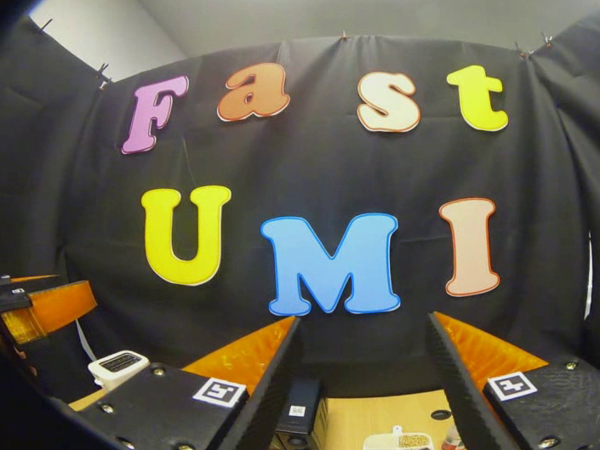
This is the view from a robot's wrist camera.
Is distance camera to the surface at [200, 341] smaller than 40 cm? no
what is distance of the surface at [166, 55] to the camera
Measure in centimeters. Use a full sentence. The range from the camera to the surface at [166, 55] is 165.8 cm.
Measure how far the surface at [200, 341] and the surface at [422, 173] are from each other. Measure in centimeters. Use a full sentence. Between the surface at [200, 341] and the surface at [422, 173], the distance is 84.1 cm.
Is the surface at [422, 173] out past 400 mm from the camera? yes
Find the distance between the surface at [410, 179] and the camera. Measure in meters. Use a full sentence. In this image, the depth of the surface at [410, 179] is roughly 0.636 m.
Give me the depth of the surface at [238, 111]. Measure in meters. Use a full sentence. The camera is separated from the surface at [238, 111] by 0.718 m.
